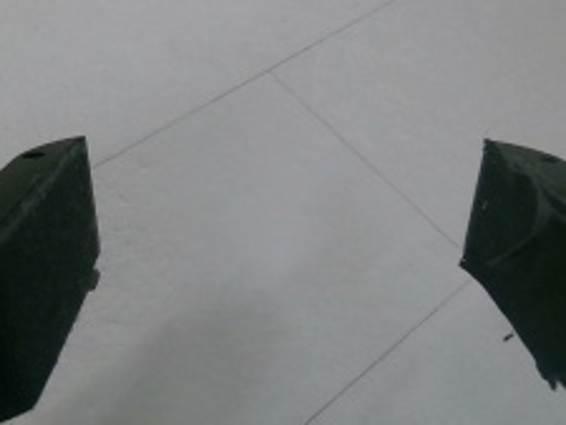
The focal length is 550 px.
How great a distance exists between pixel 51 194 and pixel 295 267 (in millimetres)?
76

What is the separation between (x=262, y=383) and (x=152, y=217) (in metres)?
0.055

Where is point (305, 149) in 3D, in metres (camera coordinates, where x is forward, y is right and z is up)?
(0.169, 0.007, 0.019)

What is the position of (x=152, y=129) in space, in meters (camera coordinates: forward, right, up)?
(0.167, -0.041, 0.026)

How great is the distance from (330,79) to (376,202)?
0.049 metres

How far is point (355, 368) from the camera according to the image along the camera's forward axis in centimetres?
13.5

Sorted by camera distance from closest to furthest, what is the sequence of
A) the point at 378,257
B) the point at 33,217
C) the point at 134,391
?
the point at 33,217 < the point at 134,391 < the point at 378,257

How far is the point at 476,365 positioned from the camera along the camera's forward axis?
13.8 centimetres

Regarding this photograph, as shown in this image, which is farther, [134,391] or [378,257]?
[378,257]

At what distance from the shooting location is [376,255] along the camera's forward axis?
0.499 feet

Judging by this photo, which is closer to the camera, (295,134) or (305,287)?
(305,287)

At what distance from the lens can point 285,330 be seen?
0.138 metres

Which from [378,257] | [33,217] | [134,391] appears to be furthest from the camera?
[378,257]

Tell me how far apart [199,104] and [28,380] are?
0.113 metres

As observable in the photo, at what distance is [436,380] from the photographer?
0.445 feet

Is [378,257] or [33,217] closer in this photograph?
[33,217]

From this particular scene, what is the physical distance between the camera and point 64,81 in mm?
174

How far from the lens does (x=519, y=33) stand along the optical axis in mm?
204

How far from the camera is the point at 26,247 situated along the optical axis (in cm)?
7.8

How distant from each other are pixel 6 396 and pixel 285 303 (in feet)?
0.254

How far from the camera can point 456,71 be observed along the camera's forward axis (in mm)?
192

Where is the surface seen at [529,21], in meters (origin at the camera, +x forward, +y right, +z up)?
(0.208, 0.090, 0.070)

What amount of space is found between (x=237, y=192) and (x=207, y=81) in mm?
44
